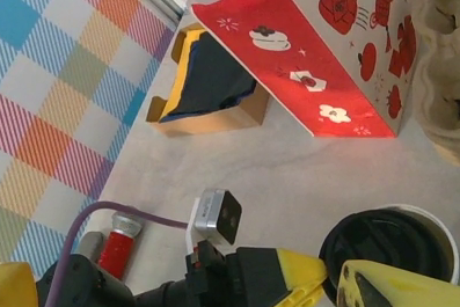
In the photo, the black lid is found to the right of the gripper.
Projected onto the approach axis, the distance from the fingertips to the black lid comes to 0.197 m.
